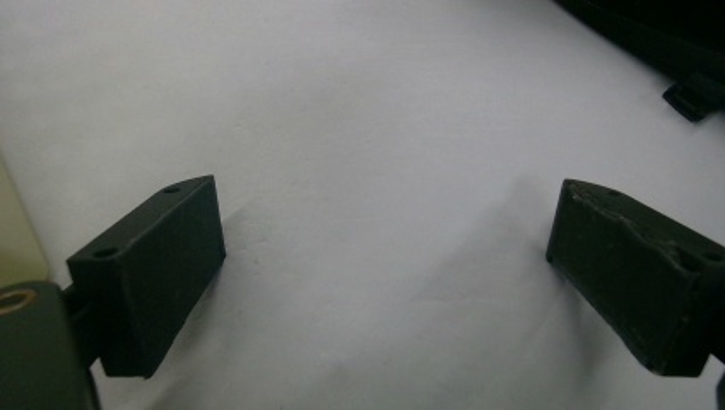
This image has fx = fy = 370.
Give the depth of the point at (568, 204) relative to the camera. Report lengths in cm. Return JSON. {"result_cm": 7.8}
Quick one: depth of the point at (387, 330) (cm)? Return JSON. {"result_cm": 8.9}
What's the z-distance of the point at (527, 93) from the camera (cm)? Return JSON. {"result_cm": 12.3}
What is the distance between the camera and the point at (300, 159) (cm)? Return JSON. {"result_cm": 10.9}
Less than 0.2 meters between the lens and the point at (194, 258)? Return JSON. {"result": true}
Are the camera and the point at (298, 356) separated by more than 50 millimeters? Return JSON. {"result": true}
